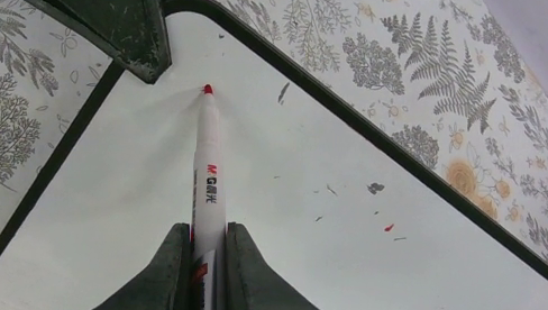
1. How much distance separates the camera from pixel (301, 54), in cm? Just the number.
42.1
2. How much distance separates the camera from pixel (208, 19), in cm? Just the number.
17.2
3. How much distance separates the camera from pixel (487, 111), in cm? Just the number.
52.6
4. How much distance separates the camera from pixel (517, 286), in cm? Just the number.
24.0
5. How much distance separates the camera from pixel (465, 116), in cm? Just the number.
50.8
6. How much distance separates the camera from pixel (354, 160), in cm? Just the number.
20.3
